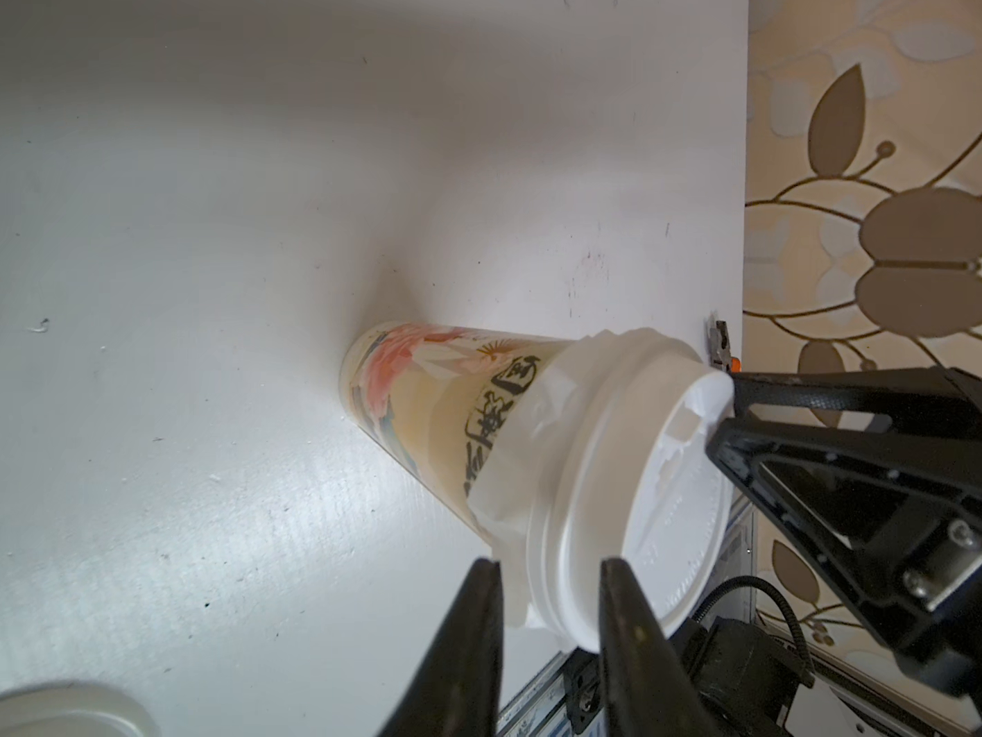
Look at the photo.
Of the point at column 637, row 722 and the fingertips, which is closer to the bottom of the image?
the point at column 637, row 722
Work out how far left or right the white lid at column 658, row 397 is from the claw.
right by 2.8 cm
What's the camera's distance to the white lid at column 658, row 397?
about 12.3 cm
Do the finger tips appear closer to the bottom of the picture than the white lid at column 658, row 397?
yes
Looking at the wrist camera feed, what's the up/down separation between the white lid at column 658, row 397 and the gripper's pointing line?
up by 1.5 cm
